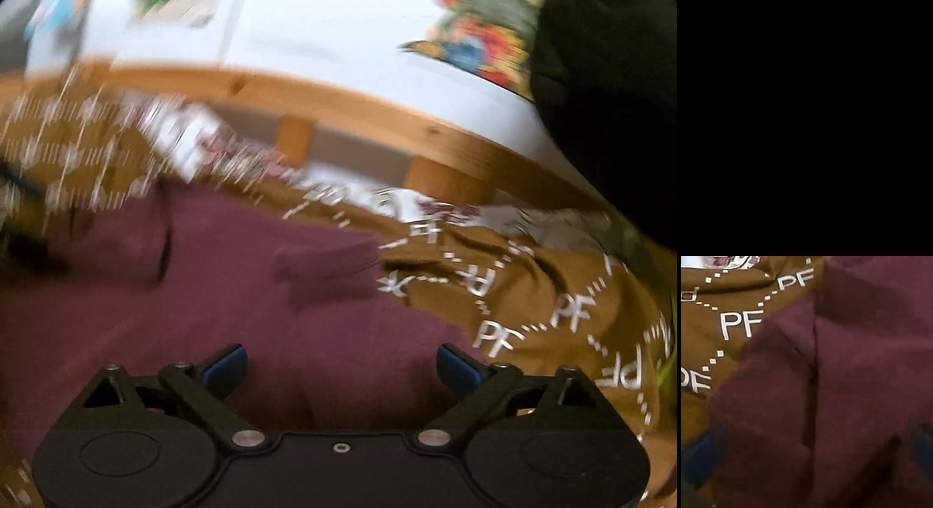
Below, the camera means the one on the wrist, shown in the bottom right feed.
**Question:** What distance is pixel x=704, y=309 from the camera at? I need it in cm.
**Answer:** Around 29.1 centimetres.

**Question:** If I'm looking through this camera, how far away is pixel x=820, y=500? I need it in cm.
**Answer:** 18.1 centimetres or so.

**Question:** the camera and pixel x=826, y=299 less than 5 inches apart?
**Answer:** No.

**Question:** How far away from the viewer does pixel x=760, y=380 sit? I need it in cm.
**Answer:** Roughly 21.7 centimetres from the viewpoint.

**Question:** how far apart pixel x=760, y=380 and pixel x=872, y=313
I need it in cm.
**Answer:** It's about 9.1 centimetres.

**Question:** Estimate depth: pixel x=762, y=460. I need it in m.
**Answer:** It's roughly 0.198 metres from the lens.

